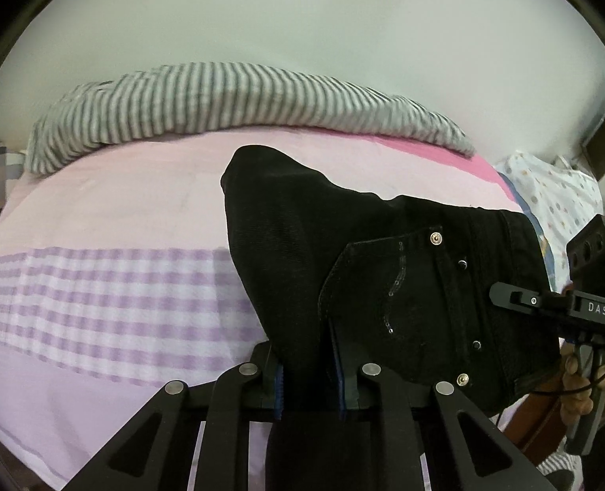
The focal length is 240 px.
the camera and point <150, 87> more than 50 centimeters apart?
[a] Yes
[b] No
b
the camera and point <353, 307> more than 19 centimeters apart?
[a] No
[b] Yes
a
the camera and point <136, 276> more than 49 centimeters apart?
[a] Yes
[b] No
b
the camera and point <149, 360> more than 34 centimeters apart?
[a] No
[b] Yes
a
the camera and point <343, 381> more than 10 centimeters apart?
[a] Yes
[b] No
b
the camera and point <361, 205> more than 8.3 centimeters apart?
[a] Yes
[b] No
a
